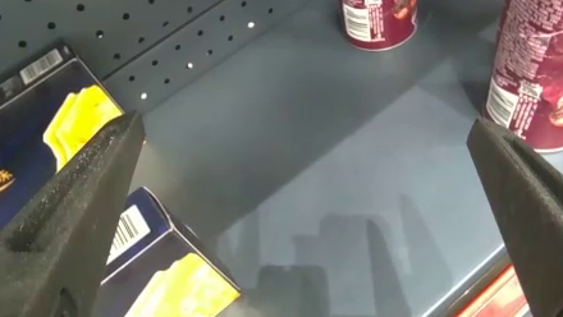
am i right that the surface at <439, 109> is further from camera than the surface at <47, 234> Answer: Yep.
Range to the surface at <86, 95>? I need it in metres. Digits only. Answer: 0.270
Work out which of the surface at <142, 47> and the surface at <215, 55> is closer to the camera. Answer: surface at <142, 47>
Estimate depth: the surface at <332, 51>. I need it in metres. Digits only. Answer: 0.367
